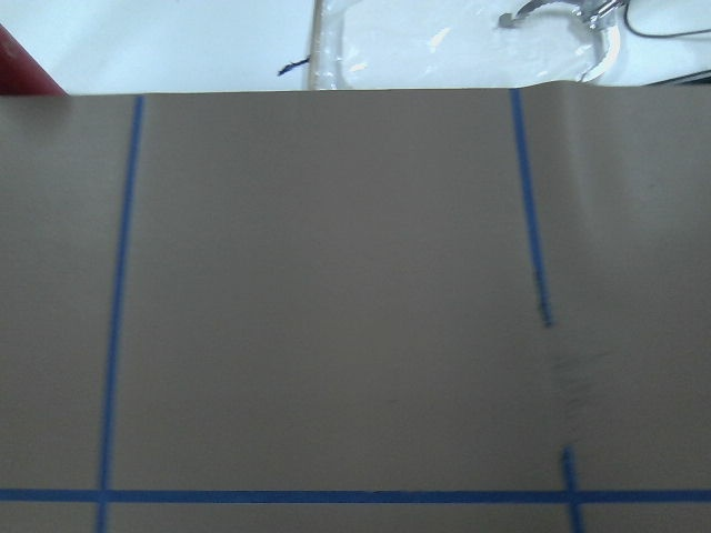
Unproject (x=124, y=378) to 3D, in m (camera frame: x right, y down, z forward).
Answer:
(-0.194, 0.091, 0.435)

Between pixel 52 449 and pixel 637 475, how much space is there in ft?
1.536

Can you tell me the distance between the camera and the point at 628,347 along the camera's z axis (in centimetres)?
43.6

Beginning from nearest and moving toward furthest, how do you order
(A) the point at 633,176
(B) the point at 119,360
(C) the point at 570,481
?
(C) the point at 570,481
(B) the point at 119,360
(A) the point at 633,176

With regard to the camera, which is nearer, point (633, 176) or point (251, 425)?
point (251, 425)

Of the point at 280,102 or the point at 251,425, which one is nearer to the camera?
the point at 251,425

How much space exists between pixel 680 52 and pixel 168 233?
0.661 m

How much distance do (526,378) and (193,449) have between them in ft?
0.912

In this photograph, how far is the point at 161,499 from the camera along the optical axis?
40.6 centimetres

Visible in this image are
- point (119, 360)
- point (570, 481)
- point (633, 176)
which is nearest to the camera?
point (570, 481)

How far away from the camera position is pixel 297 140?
50.1cm

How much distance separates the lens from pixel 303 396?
0.429 m

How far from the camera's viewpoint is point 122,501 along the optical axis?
1.331ft

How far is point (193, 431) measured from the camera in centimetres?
42.1

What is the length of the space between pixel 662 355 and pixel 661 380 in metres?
0.021

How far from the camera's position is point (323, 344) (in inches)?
17.41

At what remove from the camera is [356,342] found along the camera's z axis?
44.3cm

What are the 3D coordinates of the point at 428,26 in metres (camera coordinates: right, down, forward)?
(0.094, -0.319, 0.676)

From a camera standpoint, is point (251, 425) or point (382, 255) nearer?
point (251, 425)

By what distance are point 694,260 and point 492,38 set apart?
1.246ft

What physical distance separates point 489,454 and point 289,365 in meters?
0.178

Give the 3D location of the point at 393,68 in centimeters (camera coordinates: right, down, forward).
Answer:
(4.8, -25.6, 65.7)

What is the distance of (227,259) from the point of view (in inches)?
18.37
